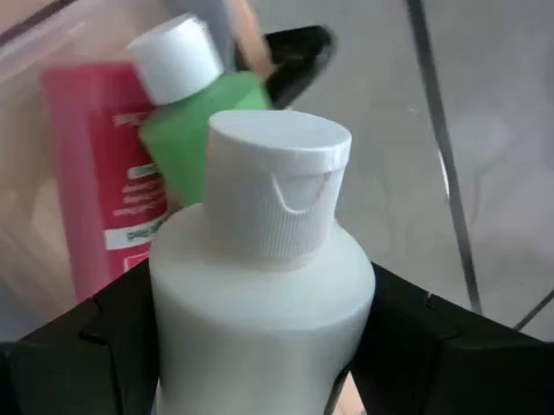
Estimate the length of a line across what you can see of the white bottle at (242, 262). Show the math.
Real size ≈ 4.7 cm
Edges: (150, 262), (369, 262)
Apparent size = 369 − 150 = 219 px
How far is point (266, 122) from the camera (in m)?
0.075
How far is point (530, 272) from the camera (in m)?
2.172
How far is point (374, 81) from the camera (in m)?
1.314
